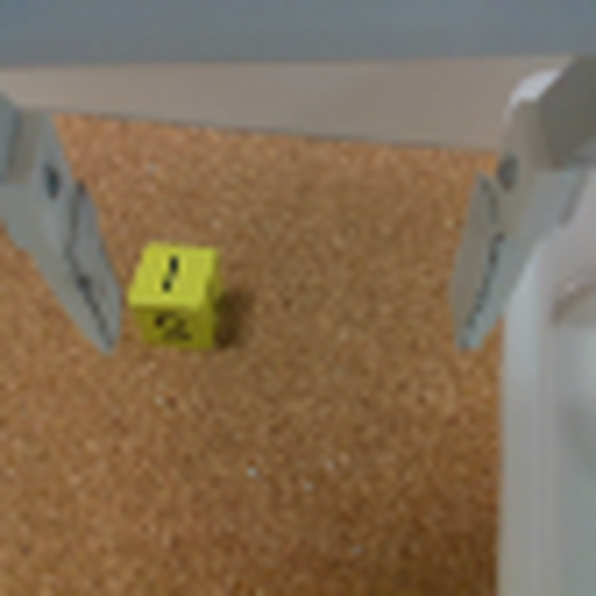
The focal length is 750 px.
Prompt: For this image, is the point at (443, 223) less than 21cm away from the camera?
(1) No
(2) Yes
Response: 1

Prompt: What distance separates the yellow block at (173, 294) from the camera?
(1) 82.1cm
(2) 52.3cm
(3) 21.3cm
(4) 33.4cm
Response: 4

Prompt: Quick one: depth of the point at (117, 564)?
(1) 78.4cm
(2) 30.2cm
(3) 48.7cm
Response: 2

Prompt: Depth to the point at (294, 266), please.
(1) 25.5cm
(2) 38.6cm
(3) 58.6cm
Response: 2

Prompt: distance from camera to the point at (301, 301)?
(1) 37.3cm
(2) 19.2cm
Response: 1

